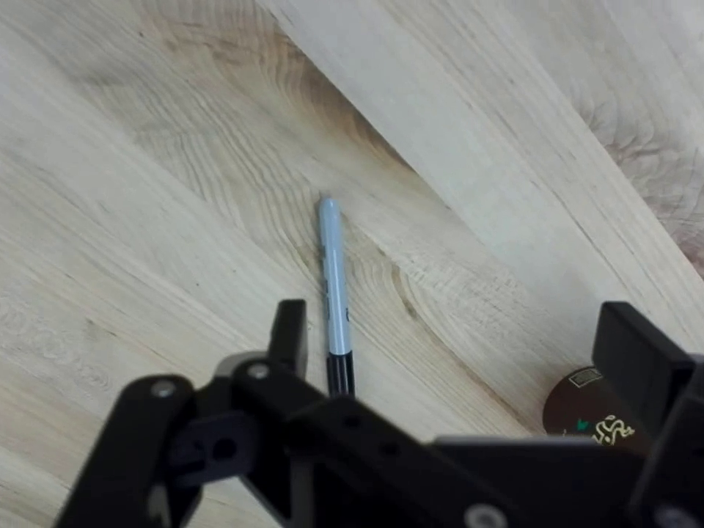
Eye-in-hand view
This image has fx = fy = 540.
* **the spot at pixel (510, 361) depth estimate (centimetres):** 32.9
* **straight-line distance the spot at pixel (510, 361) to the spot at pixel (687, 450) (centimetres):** 25.0
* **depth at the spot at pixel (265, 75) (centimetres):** 25.5
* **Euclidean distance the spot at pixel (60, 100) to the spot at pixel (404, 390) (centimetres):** 23.3
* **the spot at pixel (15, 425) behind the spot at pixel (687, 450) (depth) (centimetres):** 19.5
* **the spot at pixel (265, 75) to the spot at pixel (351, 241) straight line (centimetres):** 9.3
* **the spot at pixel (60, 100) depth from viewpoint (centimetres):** 24.0
